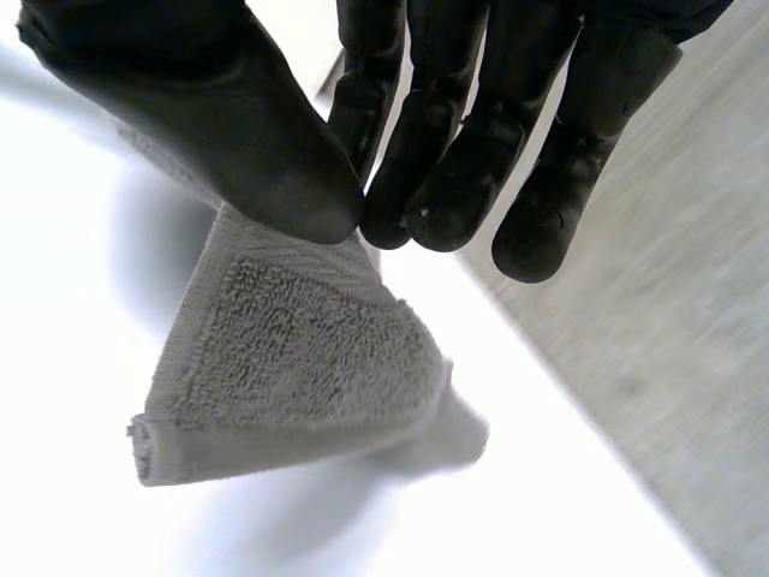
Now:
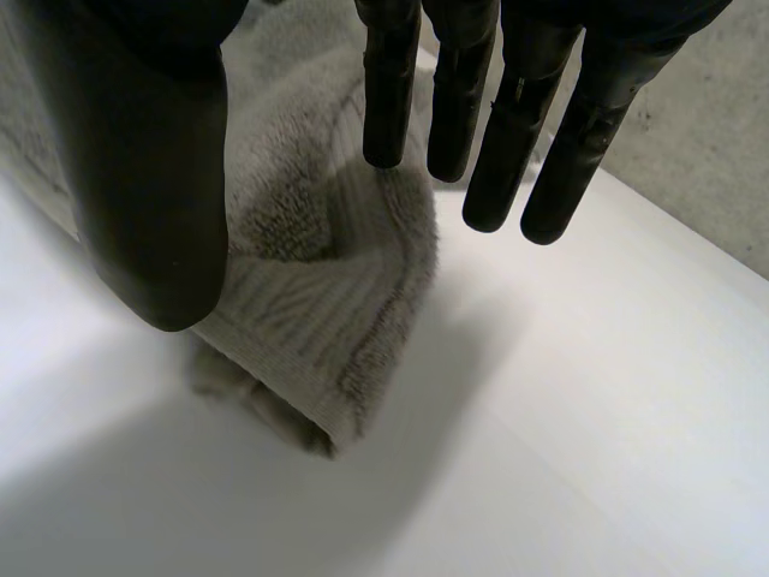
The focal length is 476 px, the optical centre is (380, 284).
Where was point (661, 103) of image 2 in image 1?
[651, 377]
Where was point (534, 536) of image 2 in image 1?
out of view
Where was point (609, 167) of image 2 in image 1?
[593, 418]
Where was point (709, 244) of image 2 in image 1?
[676, 539]
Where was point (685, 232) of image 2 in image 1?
[650, 518]
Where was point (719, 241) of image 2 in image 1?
[690, 536]
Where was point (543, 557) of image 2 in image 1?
out of view
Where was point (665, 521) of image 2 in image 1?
out of view
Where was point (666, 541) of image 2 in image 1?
out of view
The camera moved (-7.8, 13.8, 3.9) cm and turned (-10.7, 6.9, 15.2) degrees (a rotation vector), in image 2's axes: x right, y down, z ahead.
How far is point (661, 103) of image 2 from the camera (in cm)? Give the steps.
Match in image 1: (651, 377)
Lens distortion: small
Corrected for the turn = (651, 377) rotated by (10.7, -6.9, -15.2) degrees = (581, 223)
Parallax in y = 223 - 103 = 120 px
Pixels from centre = 223 - 284 = -61 px
Depth = (focal length * move down - pixels from centre * move ahead) / parallax = (476 * 13.8 - (-61) * 3.9) / 120 = (6568.8 - (-237.9)) / 120 = 6806.7 / 120 = 56.7 cm
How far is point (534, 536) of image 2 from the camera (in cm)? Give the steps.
Match in image 1: out of view, so can't triangulate
Depth: about 13.5 cm
